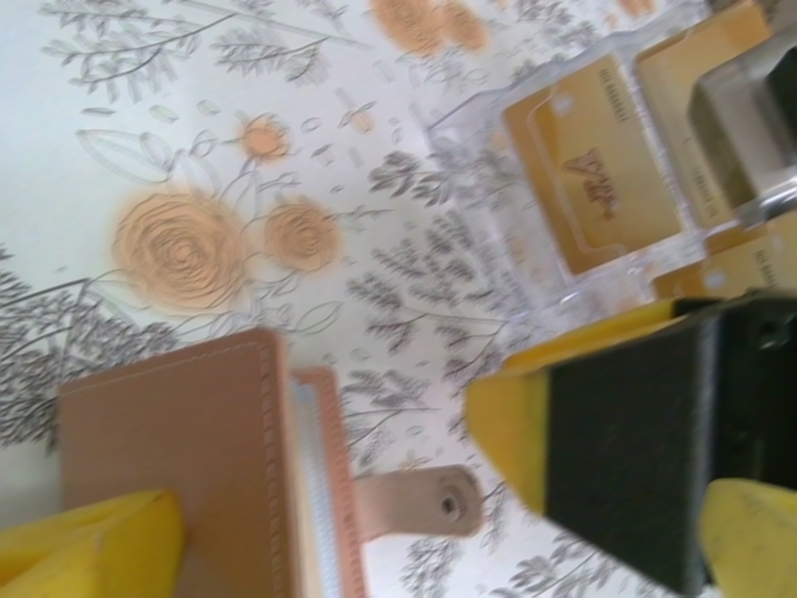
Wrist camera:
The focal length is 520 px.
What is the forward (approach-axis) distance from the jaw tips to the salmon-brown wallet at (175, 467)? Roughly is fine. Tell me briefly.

8 millimeters forward.

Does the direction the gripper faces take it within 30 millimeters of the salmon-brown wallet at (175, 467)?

no

